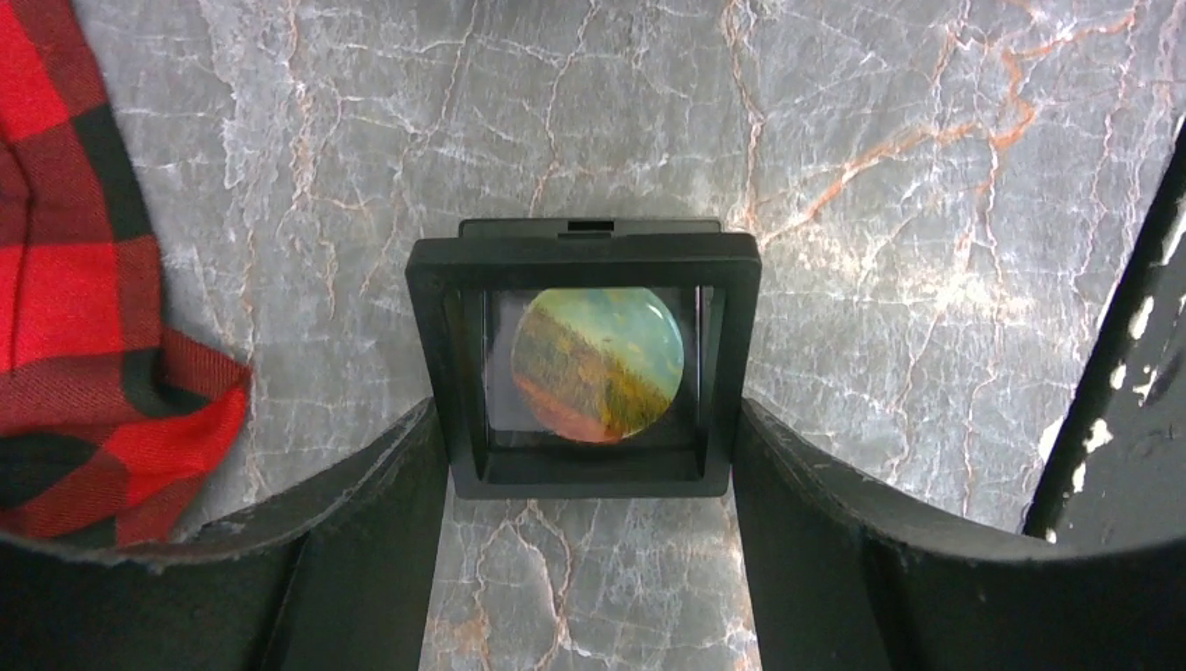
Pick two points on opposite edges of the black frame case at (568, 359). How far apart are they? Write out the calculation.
True size: about 6.7 cm
Edge pixels: (425, 359), (747, 359)
Apparent size = 747 - 425 = 322 px
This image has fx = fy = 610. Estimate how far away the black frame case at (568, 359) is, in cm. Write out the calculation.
Distance = focal length * true size / apparent size = 610 * 6.7 / 322 = 12.7 cm
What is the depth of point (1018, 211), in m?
0.162
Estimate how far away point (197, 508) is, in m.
0.182
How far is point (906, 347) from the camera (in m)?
0.165
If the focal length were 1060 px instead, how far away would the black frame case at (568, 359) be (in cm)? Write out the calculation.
Distance = focal length * true size / apparent size = 1060 * 6.7 / 322 = 22.1 cm
